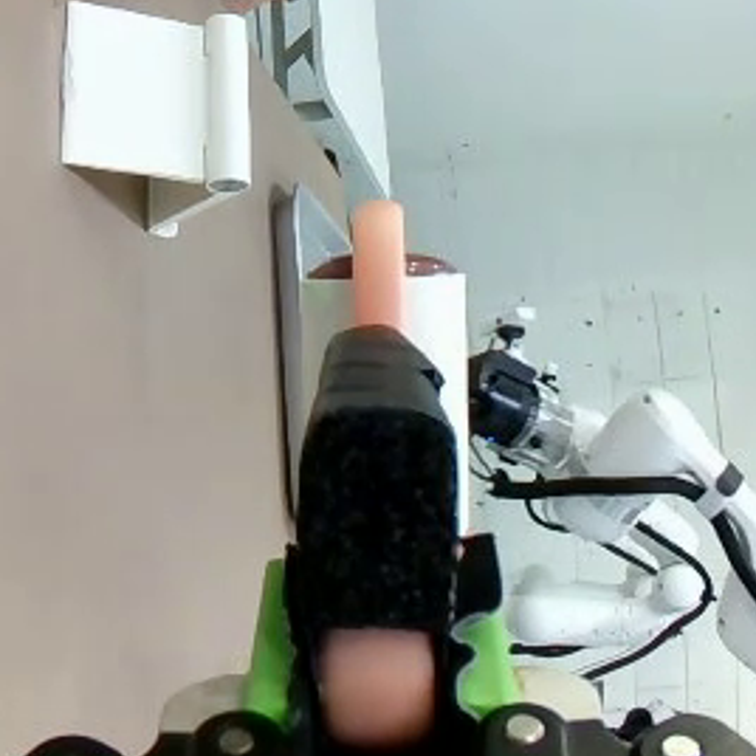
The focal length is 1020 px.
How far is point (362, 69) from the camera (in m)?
1.83
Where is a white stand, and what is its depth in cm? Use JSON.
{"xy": [150, 86], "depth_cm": 58.5}
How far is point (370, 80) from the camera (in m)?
1.88
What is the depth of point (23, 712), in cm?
44.0
